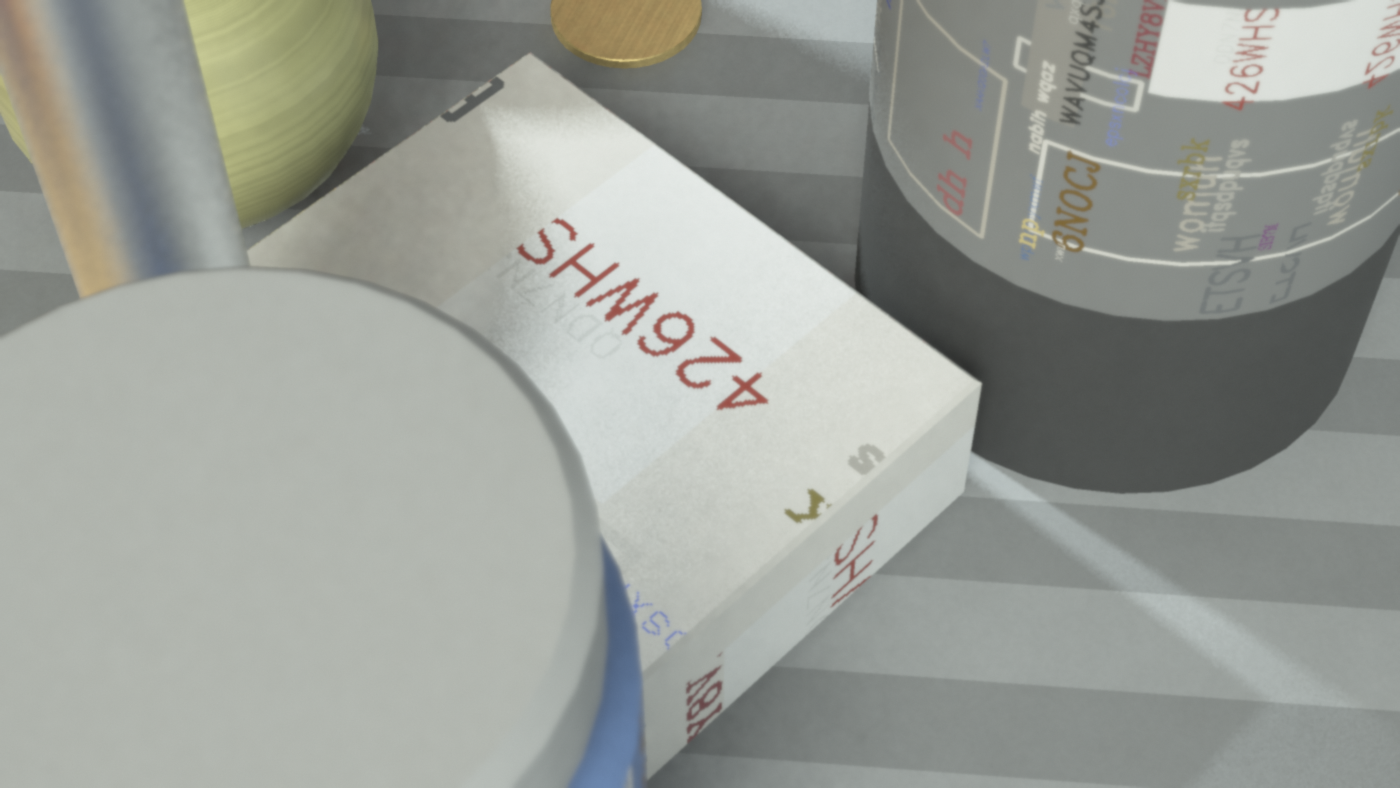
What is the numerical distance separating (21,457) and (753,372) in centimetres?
14.0

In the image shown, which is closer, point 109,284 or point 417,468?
point 417,468

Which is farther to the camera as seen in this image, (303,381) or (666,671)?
(666,671)

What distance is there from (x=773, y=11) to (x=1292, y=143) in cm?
13.4

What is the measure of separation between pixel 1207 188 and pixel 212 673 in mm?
150

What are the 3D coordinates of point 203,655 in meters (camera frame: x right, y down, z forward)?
(-0.036, 0.019, 0.166)

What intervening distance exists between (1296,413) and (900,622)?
0.064m

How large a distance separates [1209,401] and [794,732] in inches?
2.82

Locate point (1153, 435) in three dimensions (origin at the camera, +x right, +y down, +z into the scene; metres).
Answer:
(0.062, 0.006, 0.312)

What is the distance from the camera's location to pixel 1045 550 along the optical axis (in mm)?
318

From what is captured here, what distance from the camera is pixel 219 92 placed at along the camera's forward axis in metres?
0.313

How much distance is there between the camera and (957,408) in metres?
0.301

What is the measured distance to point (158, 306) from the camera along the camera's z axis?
185 millimetres

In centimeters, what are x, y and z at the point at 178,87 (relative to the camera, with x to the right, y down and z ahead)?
(-5.1, -3.0, 22.4)

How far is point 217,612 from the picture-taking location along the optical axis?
0.550 ft

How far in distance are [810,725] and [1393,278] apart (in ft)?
0.390

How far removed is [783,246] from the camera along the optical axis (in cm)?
31.5

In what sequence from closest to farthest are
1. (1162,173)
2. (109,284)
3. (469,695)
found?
(469,695), (109,284), (1162,173)

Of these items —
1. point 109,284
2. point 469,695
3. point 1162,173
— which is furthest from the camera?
point 1162,173

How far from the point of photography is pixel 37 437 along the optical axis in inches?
6.97

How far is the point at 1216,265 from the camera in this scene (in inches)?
11.14

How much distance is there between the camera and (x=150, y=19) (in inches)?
8.47
